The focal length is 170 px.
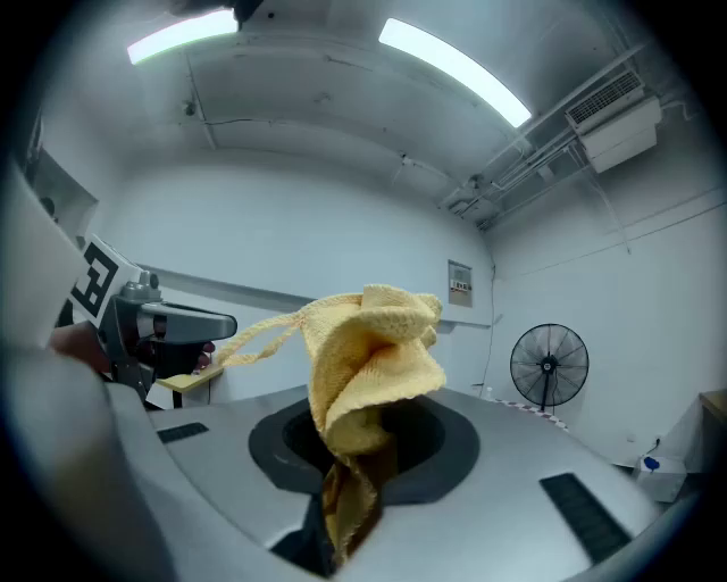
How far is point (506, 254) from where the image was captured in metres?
2.00

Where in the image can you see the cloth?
(370, 364)

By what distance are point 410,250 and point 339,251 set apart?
30.43 inches

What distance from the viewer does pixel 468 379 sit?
183.7 cm

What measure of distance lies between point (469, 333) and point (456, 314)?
0.37 m

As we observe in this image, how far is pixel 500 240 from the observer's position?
209.1cm

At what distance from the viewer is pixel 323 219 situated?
5.056 ft

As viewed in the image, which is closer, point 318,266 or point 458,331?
point 318,266

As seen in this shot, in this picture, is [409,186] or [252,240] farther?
[409,186]

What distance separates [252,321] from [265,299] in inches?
8.86

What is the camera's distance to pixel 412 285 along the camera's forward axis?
5.669ft

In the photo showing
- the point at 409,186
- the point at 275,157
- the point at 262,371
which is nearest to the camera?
the point at 262,371

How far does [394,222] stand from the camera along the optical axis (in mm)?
1789

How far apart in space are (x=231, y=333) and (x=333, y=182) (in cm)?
188.5

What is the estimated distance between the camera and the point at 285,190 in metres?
1.46

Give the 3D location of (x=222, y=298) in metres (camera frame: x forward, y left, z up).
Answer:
(1.300, 1.323, -0.075)

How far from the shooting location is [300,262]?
4.668 feet

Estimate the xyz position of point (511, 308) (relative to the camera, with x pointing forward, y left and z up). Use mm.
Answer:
(1821, -1873, -237)
